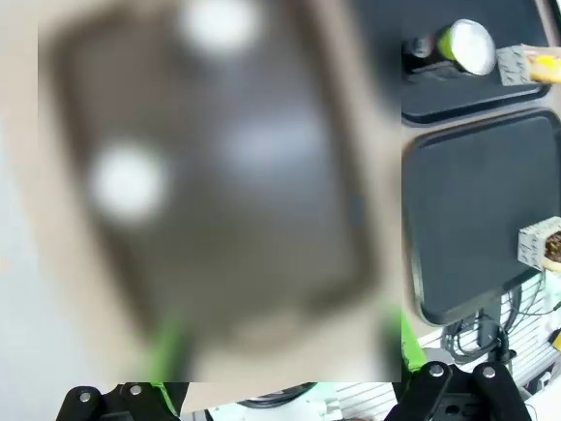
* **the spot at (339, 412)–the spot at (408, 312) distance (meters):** 0.342
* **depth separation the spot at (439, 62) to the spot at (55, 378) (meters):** 0.090
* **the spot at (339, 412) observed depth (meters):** 0.629
